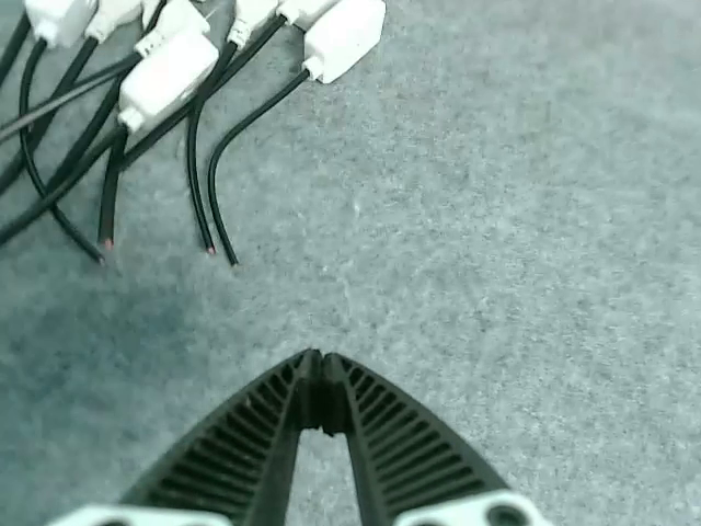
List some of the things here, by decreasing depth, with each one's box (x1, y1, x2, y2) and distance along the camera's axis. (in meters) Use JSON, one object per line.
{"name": "white connector with black cable", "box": [303, 0, 387, 83], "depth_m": 0.259}
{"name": "white connector with black cable", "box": [135, 0, 210, 57], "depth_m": 0.254}
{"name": "white connector with black cable", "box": [118, 31, 219, 134], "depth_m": 0.229}

